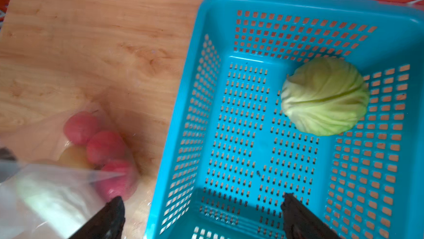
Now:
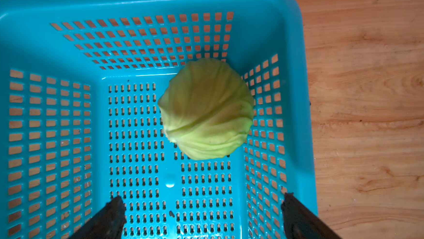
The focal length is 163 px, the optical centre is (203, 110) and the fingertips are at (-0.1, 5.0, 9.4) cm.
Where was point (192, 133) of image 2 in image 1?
[321, 106]
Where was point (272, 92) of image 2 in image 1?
[395, 93]
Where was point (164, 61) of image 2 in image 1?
[279, 53]
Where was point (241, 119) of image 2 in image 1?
[362, 107]
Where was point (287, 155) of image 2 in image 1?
[404, 141]
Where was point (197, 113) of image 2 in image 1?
[329, 93]
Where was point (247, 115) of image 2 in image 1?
[365, 106]
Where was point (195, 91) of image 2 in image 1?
[332, 76]
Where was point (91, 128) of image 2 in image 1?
[213, 91]
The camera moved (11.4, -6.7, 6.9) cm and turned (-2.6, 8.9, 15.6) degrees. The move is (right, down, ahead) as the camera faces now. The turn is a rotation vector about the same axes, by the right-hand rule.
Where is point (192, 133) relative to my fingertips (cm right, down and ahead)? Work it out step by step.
Same point in image 1: (321, 106)
Lens distortion: small
Corrected for the turn = (321, 106) rotated by (2.6, -8.9, -15.6) degrees = (281, 74)
Disparity in x = 281 - 192 = 89 px
Pixels from centre = 281 - 203 = 78 px
Depth = (focal length * move right - pixels from centre * move ahead) / disparity = (163 * 11.4 - 78 * 6.9) / 89 = (1858.2 - 538.2) / 89 = 1320 / 89 = 14.8 cm
Right of the camera = (x - centre x) * depth / focal length = (192 - 203) * 14.8 / 163 = -1.0 cm
Down from the camera = (y - centre y) * depth / focal length = (133 - 110) * 14.8 / 163 = 2.1 cm
From the fingertips = (right, down, depth) - fingertips = (-1.0, 2.1, 14.8) - (-0.1, 5.0, 9.4) = (-0.9, -2.9, 5.4) cm
Between the fingers? no
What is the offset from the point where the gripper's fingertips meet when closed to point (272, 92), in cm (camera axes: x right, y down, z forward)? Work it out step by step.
Same point in image 1: (395, 93)
Lens distortion: small
Corrected for the turn = (395, 93) rotated by (2.6, -8.9, -15.6) degrees = (335, 47)
Disparity in x = 335 - 272 = 63 px
Pixels from centre = 335 - 203 = 132 px
Depth = (focal length * move right - pixels from centre * move ahead) / disparity = (163 * 11.4 - 132 * 6.9) / 63 = (1858.2 - 910.8) / 63 = 947.4 / 63 = 15.0 cm
Right of the camera ~ 6.4 cm
Down from the camera ~ -1.5 cm
From the fingertips = (right, down, depth) - fingertips = (6.4, -1.5, 15.0) - (-0.1, 5.0, 9.4) = (6.5, -6.5, 5.6) cm
Between the fingers? no
